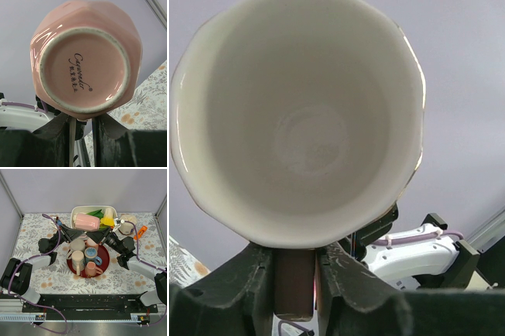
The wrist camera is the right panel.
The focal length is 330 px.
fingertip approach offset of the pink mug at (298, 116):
25 mm.
